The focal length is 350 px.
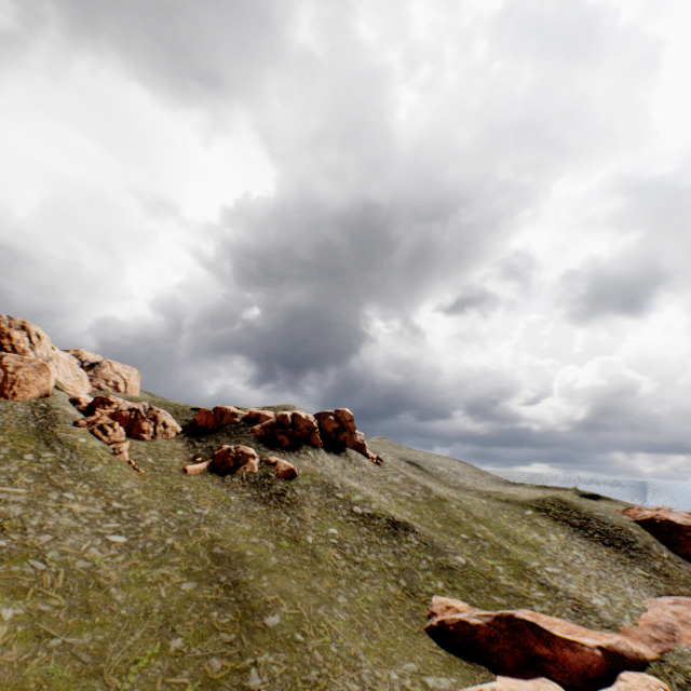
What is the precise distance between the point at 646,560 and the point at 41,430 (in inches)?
3074

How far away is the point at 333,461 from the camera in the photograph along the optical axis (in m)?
56.2

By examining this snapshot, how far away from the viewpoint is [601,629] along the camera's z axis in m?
31.7

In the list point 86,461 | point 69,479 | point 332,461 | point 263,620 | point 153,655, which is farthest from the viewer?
point 332,461

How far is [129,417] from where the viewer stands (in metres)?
50.5

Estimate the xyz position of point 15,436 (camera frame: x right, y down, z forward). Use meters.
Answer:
(-33.98, 9.40, 35.59)

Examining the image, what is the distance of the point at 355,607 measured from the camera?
2848cm

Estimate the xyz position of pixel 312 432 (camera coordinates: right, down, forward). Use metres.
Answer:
(-5.54, 14.62, 58.12)

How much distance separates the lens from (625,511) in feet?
206

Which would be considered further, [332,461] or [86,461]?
[332,461]

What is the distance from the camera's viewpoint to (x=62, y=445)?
37.3m

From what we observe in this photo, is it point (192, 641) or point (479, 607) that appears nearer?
point (192, 641)

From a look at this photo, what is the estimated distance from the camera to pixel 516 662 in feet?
87.2

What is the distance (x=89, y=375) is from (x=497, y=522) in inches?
3362

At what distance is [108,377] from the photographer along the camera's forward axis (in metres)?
78.2

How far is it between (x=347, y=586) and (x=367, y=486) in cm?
2203

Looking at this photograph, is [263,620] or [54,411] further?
[54,411]

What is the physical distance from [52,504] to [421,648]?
3239 cm

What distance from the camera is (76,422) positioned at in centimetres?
4225

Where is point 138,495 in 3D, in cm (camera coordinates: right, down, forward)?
(-2166, 1566, 3619)

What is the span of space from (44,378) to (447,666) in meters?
56.3

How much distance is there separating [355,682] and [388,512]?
23.5m

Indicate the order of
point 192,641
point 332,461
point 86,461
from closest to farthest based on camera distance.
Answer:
point 192,641, point 86,461, point 332,461
